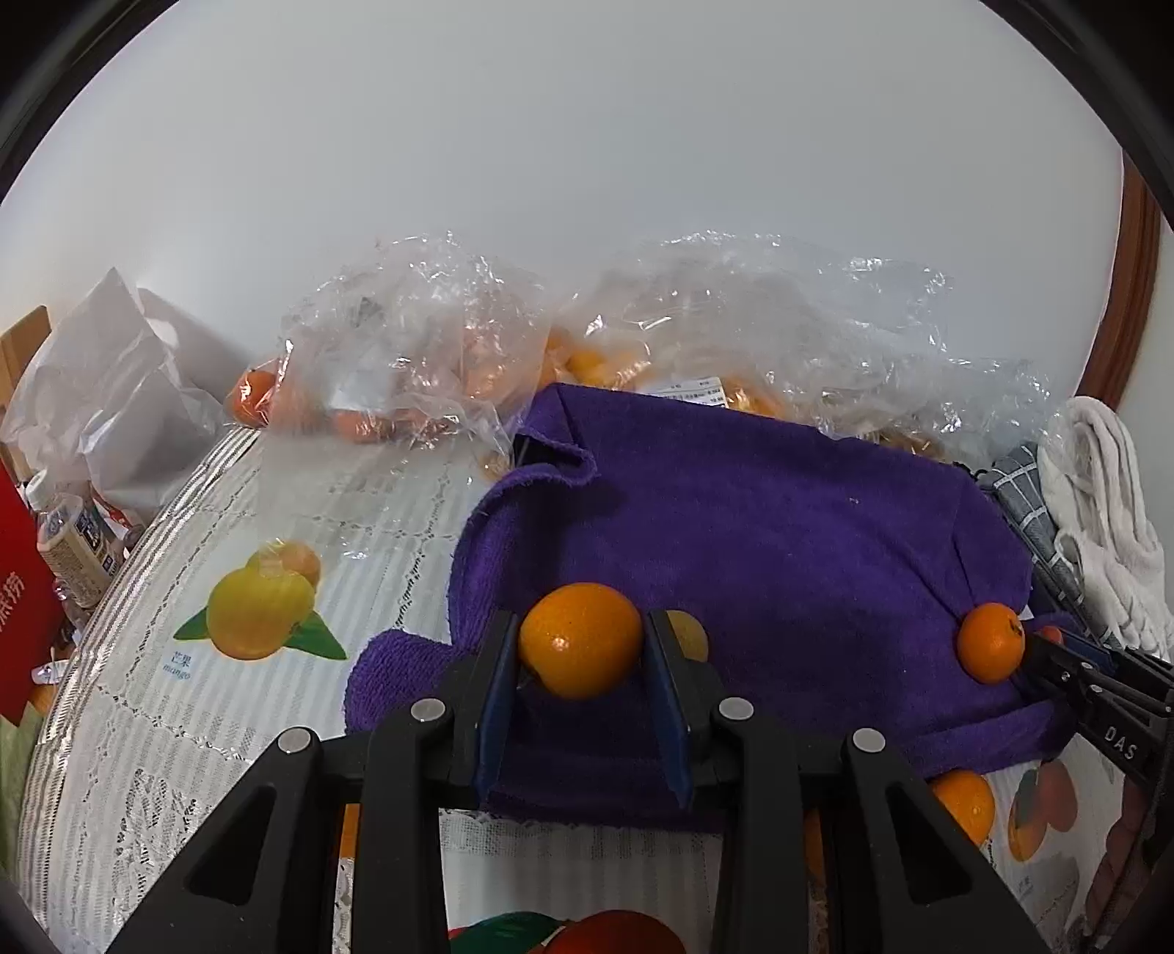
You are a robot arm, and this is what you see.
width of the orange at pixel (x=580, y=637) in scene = 3 cm
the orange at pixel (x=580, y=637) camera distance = 10 cm
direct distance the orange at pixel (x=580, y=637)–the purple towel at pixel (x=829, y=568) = 17 cm
